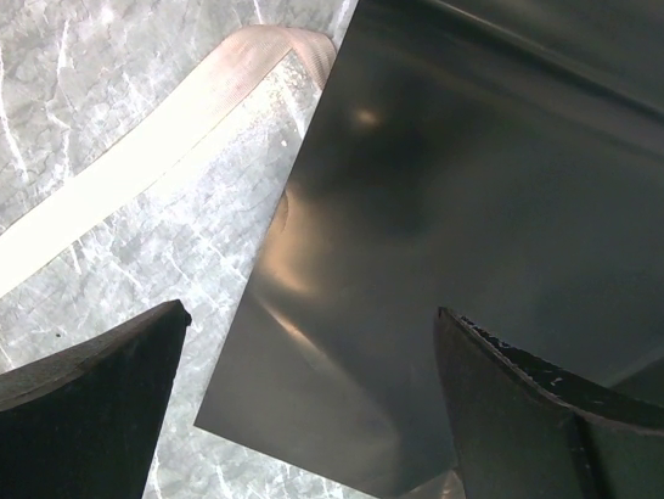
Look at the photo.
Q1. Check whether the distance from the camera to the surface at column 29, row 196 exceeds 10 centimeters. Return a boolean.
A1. True

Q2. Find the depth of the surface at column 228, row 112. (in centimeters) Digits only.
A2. 24

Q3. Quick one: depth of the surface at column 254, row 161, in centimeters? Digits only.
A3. 24

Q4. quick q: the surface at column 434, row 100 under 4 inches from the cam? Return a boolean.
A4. False

